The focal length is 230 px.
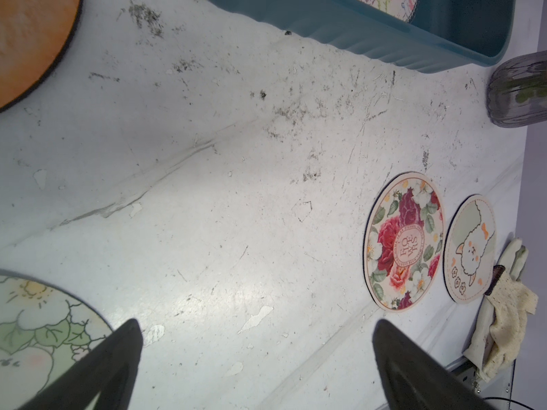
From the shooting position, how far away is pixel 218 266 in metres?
0.197

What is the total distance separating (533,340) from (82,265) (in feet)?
2.740

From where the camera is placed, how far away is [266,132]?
0.208m

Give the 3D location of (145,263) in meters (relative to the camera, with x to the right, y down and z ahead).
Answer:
(-0.097, 0.041, 0.169)

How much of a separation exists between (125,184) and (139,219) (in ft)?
0.082

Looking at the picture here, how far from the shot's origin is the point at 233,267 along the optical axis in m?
0.204

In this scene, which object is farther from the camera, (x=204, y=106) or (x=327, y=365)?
(x=327, y=365)

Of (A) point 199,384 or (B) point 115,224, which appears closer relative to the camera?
(B) point 115,224

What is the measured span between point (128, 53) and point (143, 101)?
0.030m

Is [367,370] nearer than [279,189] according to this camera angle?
No

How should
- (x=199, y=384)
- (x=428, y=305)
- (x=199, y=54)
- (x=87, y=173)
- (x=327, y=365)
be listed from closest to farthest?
1. (x=87, y=173)
2. (x=199, y=54)
3. (x=199, y=384)
4. (x=327, y=365)
5. (x=428, y=305)

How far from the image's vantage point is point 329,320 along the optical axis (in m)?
0.267

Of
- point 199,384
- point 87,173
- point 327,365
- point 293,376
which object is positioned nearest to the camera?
point 87,173

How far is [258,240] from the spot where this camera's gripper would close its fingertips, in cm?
12.0

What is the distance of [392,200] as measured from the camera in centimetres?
30.2

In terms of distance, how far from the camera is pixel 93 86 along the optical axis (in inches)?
5.68

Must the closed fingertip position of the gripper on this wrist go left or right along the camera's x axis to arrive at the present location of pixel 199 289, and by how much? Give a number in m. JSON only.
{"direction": "left", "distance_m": 0.058}

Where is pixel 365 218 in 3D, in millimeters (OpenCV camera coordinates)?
(109, 15, 282)

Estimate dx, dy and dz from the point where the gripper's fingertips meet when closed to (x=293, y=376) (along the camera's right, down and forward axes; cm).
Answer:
(2.6, 12.1, 15.3)

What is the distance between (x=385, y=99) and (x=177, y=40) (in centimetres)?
23.4

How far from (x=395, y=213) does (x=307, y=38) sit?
221 mm

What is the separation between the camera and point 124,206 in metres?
0.159

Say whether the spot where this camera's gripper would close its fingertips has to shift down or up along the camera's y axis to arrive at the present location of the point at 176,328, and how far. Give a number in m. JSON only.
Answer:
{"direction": "down", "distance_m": 0.045}

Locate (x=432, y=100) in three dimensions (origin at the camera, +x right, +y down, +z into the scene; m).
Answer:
(0.219, -0.136, 0.327)

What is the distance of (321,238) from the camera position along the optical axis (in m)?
0.251

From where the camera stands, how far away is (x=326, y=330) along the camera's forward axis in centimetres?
26.6

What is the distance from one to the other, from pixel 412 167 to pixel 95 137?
34.9 centimetres
